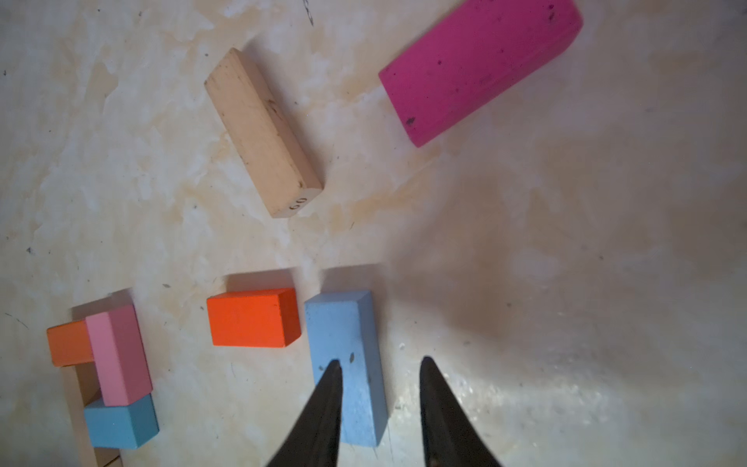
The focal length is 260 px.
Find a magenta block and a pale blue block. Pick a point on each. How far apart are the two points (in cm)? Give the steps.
Magenta block: at (120, 362), depth ≈ 17.4 cm
Pale blue block: at (341, 326), depth ≈ 11.2 cm
Difference across the image ≈ 16.1 cm
Depth difference = 17.4 - 11.2 = 6.2 cm
Total distance = √(difference across the image² + depth difference²) = √(16.1² + 6.2²) = 17.3 cm
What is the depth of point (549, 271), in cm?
9.7
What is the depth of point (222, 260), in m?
0.15
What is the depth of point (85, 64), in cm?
18.8
